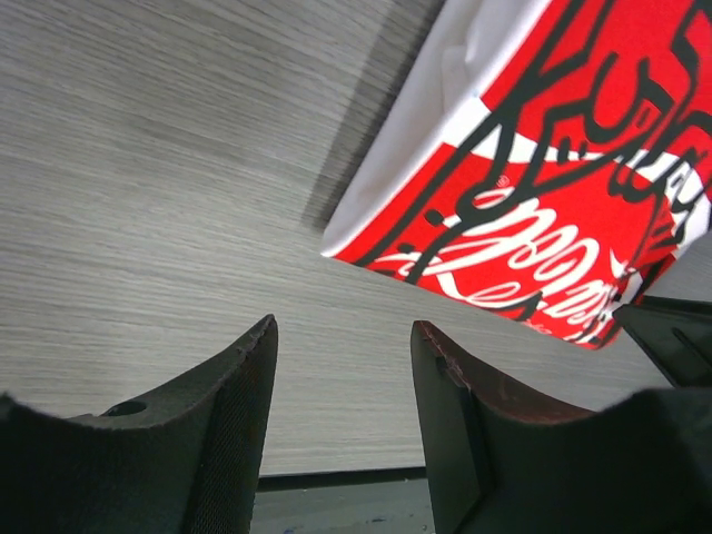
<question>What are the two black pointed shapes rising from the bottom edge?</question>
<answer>Gripper fingers</answer>
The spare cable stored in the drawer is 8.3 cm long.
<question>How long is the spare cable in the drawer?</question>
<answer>8.3 cm</answer>
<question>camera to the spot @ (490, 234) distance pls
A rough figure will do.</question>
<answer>0.22 meters.</answer>
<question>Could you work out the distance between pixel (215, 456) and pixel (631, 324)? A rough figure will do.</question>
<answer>0.31 meters.</answer>
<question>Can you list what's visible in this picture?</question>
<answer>A red and white printed item with black lines, black gripper fingers, a grey surface</answer>
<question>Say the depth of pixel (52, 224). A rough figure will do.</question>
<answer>0.18 meters.</answer>
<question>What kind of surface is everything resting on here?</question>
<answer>A grey wood-grain surface</answer>
